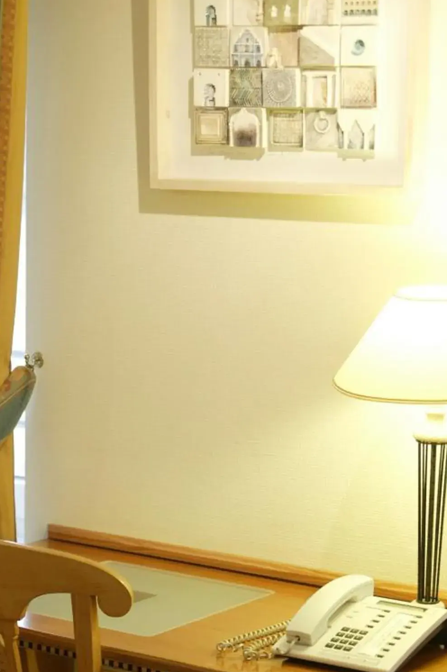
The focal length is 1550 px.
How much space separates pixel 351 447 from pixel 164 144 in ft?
2.27

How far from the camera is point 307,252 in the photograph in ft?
9.50

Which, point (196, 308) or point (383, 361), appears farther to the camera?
point (196, 308)

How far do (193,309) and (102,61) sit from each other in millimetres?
537

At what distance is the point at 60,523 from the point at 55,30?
1.03 metres

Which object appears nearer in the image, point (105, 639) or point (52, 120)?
point (105, 639)

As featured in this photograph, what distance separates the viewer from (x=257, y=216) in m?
2.96

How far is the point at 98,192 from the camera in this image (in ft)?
10.4

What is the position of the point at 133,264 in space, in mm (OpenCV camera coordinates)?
(-181, -144, 3128)

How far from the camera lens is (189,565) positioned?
3.07 m

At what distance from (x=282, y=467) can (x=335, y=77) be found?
0.74 meters

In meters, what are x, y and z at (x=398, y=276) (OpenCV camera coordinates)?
(0.31, -0.11, 2.80)

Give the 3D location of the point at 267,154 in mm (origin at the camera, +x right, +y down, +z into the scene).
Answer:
(83, -339, 2909)

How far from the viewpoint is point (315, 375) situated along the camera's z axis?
2.90 meters

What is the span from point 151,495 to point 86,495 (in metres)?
0.17

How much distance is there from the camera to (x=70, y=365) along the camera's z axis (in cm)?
324

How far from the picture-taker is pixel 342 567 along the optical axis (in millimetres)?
2900

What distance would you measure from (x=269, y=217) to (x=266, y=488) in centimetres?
52

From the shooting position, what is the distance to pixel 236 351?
3004mm

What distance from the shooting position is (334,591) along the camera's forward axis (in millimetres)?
2516
